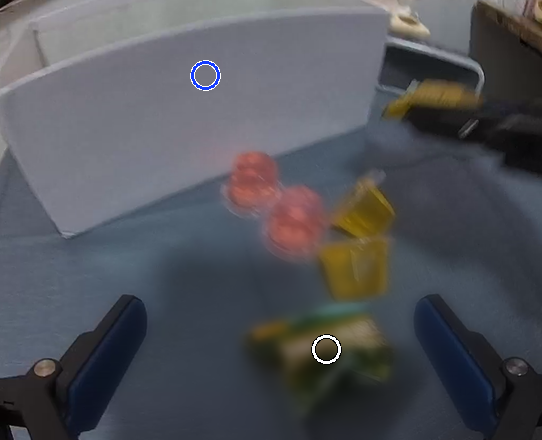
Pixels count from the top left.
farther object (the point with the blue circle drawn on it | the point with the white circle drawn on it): The point with the blue circle drawn on it
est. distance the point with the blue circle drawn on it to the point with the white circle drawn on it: 16.0 cm
